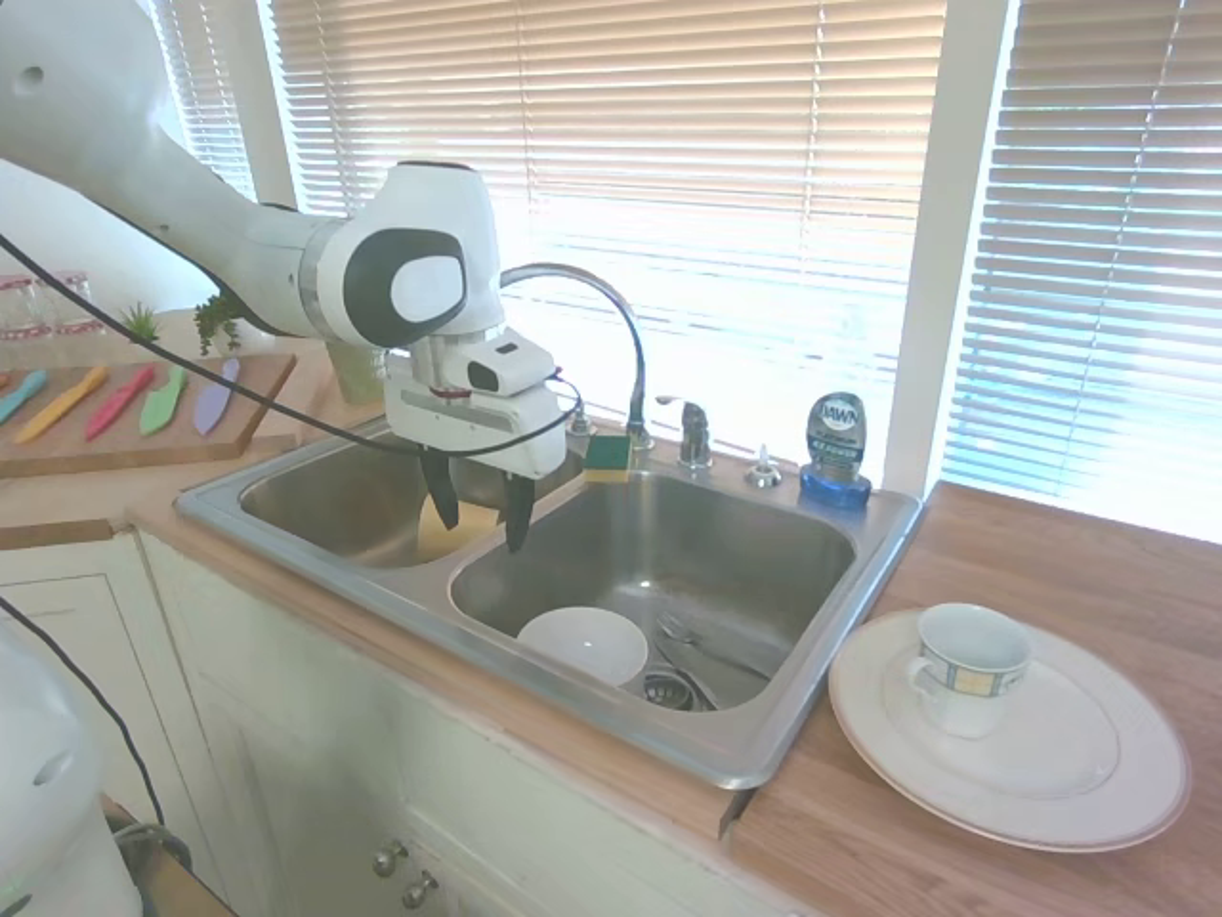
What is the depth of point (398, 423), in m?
0.733
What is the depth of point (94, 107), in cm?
34.7
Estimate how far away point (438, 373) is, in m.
0.631
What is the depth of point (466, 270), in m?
0.576
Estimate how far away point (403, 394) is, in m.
0.714
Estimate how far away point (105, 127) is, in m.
0.356
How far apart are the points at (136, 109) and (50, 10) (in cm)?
4.9
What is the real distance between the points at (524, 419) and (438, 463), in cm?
15.5
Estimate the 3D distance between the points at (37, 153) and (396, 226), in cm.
21.6
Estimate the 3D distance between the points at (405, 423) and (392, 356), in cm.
6.5
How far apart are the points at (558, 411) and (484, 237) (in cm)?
15.4
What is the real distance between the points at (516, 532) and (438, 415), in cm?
13.1
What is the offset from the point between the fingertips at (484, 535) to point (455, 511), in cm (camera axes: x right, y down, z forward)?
-3.2, -2.4, 1.5
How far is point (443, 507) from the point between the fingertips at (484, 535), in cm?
5.0
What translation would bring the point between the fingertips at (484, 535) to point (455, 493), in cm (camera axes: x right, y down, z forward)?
-3.1, -4.2, 0.9
